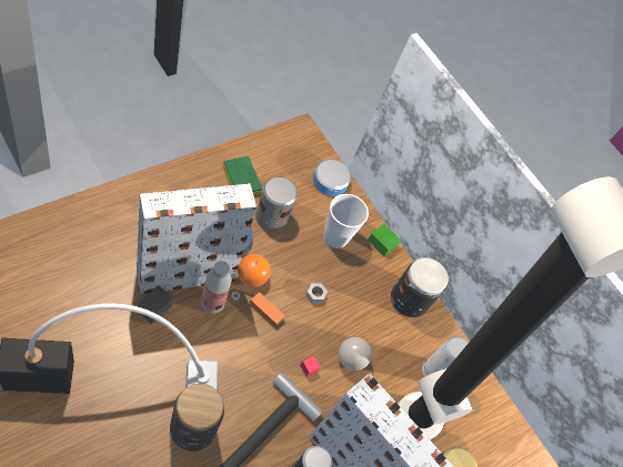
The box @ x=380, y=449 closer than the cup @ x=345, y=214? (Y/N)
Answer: Y
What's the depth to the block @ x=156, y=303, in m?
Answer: Estimated at 1.39 m.
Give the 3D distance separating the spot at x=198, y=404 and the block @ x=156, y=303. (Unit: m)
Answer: It comes to 0.27 m.
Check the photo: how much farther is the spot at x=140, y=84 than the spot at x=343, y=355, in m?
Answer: About 1.17 m further away.
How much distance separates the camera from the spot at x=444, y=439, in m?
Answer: Its depth is about 1.43 m.
